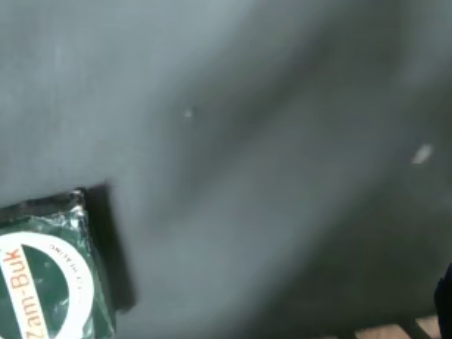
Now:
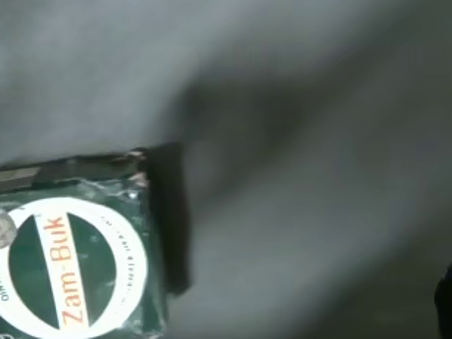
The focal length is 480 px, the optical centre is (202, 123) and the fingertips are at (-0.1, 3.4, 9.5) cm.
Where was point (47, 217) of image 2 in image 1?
[6, 250]
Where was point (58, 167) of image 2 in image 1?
[11, 210]
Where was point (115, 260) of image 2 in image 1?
[66, 281]
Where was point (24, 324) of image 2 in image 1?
out of view
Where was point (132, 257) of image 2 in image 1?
[79, 276]
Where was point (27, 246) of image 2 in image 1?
out of view
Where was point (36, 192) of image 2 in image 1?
out of view
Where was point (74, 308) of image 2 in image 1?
[35, 328]
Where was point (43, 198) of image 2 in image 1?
[1, 235]
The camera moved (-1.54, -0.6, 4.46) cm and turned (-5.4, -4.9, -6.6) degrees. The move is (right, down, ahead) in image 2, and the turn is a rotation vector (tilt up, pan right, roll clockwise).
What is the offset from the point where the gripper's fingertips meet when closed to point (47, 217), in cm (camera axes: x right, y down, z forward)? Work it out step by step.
In image 1: (6, 250)
Lens distortion: small
Without the rotation = (6, 250) rotated by (5.4, 4.9, 6.6) degrees = (45, 180)
Disparity in y = 180 - 217 = -37 px
Pixels from centre = 180 - 123 = 57 px
Depth = (focal length × move down - pixels from centre × move ahead) / disparity = (480 × (-0.6) - 57 × 4.46) / (-37) = (-288 - 254.22) / (-37) = -542.22 / (-37) = 14.7 cm
Right of the camera = (x - centre x) × depth / focal length = (47 - 202) × 14.7 / 480 = -4.7 cm
Down from the camera = (y - centre y) × depth / focal length = (217 - 123) × 14.7 / 480 = 2.9 cm
From the fingertips = (right, down, depth) - fingertips = (-4.7, 2.9, 14.7) - (-0.1, 3.4, 9.5) = (-4.6, -0.5, 5.2) cm
Between the fingers? no
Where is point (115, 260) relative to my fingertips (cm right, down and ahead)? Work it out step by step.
In image 1: (66, 281)
Lens distortion: small
Without the rotation = (66, 281) rotated by (5.4, 4.9, 6.6) degrees = (98, 216)
Disparity in y = 216 - 260 = -44 px
Pixels from centre = 216 - 123 = 93 px
Depth = (focal length × move down - pixels from centre × move ahead) / disparity = (480 × (-0.6) - 93 × 4.46) / (-44) = (-288 - 414.78) / (-44) = -702.78 / (-44) = 16.0 cm
Right of the camera = (x - centre x) × depth / focal length = (115 - 202) × 16.0 / 480 = -2.9 cm
Down from the camera = (y - centre y) × depth / focal length = (260 - 123) × 16.0 / 480 = 4.6 cm
From the fingertips = (right, down, depth) - fingertips = (-2.9, 4.6, 16.0) - (-0.1, 3.4, 9.5) = (-2.8, 1.2, 6.5) cm
Between the fingers? no
